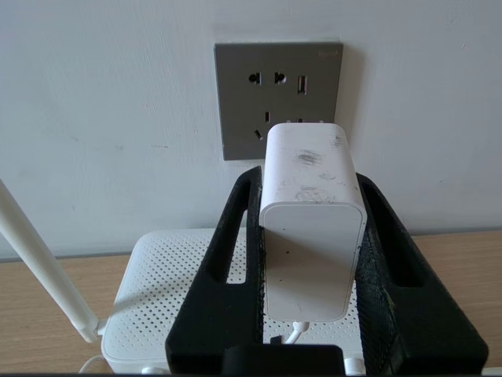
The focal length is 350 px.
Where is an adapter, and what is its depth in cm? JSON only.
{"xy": [311, 212], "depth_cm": 9.6}
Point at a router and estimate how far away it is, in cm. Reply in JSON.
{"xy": [158, 287], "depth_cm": 26.3}
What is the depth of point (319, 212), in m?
0.096
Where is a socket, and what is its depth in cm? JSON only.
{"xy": [253, 132], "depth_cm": 26.1}
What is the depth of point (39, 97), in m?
0.239
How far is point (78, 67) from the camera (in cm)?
23.0
